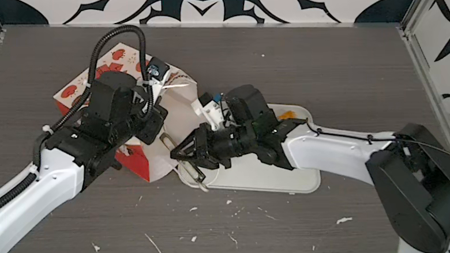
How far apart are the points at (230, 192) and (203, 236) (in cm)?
11.1
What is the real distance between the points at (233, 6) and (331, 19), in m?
0.296
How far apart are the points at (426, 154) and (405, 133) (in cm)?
3.3
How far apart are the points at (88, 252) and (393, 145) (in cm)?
60.0
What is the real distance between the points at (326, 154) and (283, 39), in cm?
68.6
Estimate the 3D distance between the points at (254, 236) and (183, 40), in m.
0.593
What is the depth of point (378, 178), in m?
0.513
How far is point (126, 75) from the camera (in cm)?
66.8
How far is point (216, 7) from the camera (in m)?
1.228
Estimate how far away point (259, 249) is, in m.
0.852
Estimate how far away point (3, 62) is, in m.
1.200
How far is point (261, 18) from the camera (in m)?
1.274
